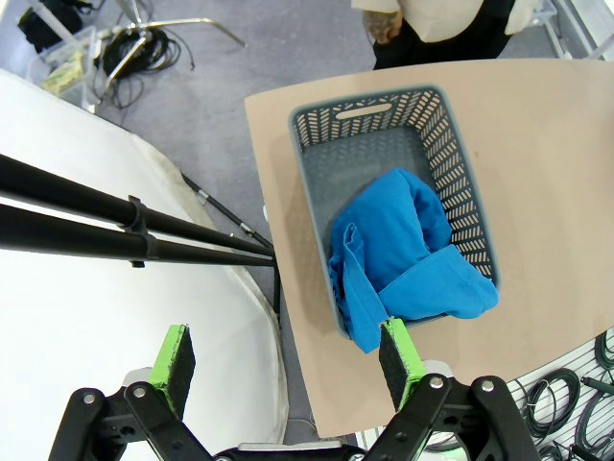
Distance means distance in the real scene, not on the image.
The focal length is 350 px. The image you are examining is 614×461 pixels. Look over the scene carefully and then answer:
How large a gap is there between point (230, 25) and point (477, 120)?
150.7cm

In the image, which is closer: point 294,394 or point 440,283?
point 440,283

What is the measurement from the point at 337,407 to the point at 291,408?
103.1 cm

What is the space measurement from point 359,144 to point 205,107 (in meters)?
1.207

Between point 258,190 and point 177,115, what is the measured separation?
1.843 feet

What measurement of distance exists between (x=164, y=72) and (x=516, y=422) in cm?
189.3

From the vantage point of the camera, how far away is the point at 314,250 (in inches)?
21.45

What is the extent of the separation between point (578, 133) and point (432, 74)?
34.9 cm

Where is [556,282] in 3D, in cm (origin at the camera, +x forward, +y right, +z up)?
(52.3, 46.3, -9.1)

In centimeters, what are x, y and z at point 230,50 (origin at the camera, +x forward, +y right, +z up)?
(154.6, -37.9, 91.2)

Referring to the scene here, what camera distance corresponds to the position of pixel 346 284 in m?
0.404

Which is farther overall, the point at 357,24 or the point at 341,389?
the point at 357,24

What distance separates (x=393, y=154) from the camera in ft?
1.796

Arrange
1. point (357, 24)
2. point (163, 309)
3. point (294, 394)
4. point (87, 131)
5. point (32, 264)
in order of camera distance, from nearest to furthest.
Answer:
point (32, 264) < point (163, 309) < point (87, 131) < point (294, 394) < point (357, 24)

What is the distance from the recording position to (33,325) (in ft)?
1.195

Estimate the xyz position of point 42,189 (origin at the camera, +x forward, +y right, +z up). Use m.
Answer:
(0.187, -0.180, 0.030)

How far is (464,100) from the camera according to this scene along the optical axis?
0.561 meters

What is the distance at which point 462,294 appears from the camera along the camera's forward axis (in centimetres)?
36.3

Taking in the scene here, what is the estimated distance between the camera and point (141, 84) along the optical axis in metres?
1.557

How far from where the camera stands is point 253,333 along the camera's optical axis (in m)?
1.151

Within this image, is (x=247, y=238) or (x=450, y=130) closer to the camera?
(x=450, y=130)

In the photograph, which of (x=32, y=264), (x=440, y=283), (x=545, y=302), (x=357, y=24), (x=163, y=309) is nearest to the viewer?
(x=440, y=283)

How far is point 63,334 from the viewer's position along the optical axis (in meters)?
0.416
